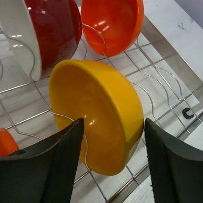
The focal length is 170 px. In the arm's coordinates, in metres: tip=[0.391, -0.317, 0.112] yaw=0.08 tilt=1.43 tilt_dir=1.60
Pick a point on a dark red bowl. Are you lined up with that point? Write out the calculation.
Dark red bowl: at (47, 31)
Spot straight below the gripper: (112, 130)
Gap right in the image: about -0.070 m
Gap up in the image: about 0.064 m
Image right, in the arm's axes = (cos(yaw), sin(yaw)) = (cos(0.08), sin(0.08)) = (0.997, 0.080)
Image up, in the arm's axes = (-sin(yaw), cos(yaw)) = (-0.080, 0.997)
Move = gap right * image right + gap up * image up = -0.070 * (0.997, 0.080) + 0.064 * (-0.080, 0.997) = (-0.075, 0.058) m
New position = tip + move = (0.391, -0.317) + (-0.075, 0.058) = (0.316, -0.259) m
Length of the move = sqrt((-0.075)^2 + 0.058^2) = 0.095 m
Lined up (within 0.02 m)? 0.095 >= 0.02, so no
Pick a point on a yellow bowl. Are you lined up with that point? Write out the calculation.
Yellow bowl: at (98, 112)
Spot straight below the gripper: (112, 130)
Gap right in the image: about -0.007 m
Gap up in the image: about 0.034 m
Image right, in the arm's axes = (cos(yaw), sin(yaw)) = (cos(0.08), sin(0.08)) = (0.997, 0.080)
Image up, in the arm's axes = (-sin(yaw), cos(yaw)) = (-0.080, 0.997)
Move = gap right * image right + gap up * image up = -0.007 * (0.997, 0.080) + 0.034 * (-0.080, 0.997) = (-0.010, 0.033) m
New position = tip + move = (0.391, -0.317) + (-0.010, 0.033) = (0.381, -0.284) m
Length of the move = sqrt((-0.010)^2 + 0.033^2) = 0.034 m
Lined up (within 0.02 m)? 0.034 >= 0.02, so no
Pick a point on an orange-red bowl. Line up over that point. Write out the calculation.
Orange-red bowl: at (112, 23)
Spot straight below the gripper: (112, 130)
Gap right in the image: about 0.000 m
Gap up in the image: about 0.192 m
Image right, in the arm's axes = (cos(yaw), sin(yaw)) = (cos(0.08), sin(0.08)) = (0.997, 0.080)
Image up, in the arm's axes = (-sin(yaw), cos(yaw)) = (-0.080, 0.997)
Move = gap right * image right + gap up * image up = 0.000 * (0.997, 0.080) + 0.192 * (-0.080, 0.997) = (-0.015, 0.191) m
New position = tip + move = (0.391, -0.317) + (-0.015, 0.191) = (0.376, -0.126) m
Length of the move = sqrt((-0.015)^2 + 0.191^2) = 0.192 m
Lined up to begin with (within 0.02 m)? 0.192 >= 0.02, so no
